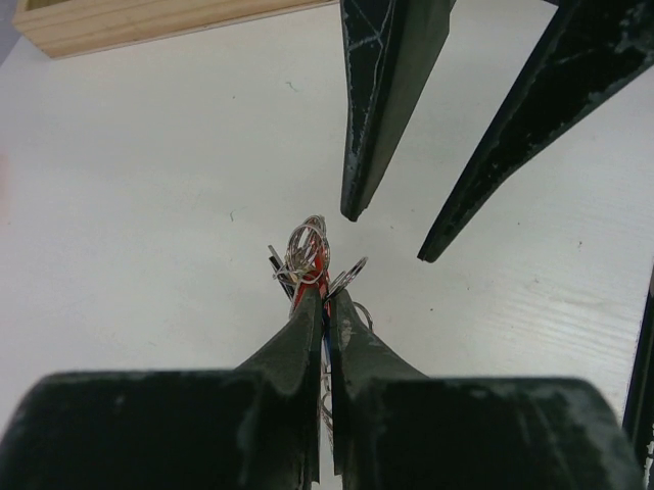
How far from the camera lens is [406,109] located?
11.2 centimetres

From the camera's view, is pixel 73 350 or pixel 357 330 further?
pixel 73 350

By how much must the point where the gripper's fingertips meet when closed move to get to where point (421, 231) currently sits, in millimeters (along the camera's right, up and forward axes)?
(68, 29, 148)

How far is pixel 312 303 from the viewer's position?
0.400ft

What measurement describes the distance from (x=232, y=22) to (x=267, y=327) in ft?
1.039

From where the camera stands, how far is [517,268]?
0.899 feet

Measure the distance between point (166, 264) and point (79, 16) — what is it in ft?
0.935

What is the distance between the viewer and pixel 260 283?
0.314 metres

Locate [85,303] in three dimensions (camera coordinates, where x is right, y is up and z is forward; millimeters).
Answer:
(-218, -52, 347)

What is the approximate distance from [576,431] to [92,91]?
1.709 ft

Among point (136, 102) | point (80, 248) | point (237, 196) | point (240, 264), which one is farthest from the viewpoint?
point (136, 102)

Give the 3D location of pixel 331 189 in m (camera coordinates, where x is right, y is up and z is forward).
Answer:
(-0.001, 0.045, 0.326)

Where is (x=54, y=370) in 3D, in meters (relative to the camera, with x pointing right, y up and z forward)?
(-0.236, -0.106, 0.333)

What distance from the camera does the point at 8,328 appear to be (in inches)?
14.06

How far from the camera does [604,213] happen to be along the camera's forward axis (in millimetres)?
272

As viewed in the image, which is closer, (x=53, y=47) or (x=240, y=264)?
(x=240, y=264)

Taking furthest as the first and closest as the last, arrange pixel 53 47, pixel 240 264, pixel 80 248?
pixel 53 47 > pixel 80 248 > pixel 240 264

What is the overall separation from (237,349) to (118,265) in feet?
0.465

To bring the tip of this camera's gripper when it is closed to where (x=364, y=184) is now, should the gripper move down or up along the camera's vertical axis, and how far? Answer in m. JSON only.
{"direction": "up", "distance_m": 0.036}

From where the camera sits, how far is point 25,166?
1.369 ft

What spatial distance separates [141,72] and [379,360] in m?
0.452

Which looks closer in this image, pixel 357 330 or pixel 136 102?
pixel 357 330

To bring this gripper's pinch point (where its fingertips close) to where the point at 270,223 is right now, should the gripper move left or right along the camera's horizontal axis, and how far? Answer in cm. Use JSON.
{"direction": "left", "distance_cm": 5.0}

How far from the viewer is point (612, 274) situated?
0.260 m

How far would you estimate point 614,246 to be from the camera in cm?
26.5

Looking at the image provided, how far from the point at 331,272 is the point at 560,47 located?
0.247 metres

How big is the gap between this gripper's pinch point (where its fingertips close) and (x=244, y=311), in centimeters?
17.7
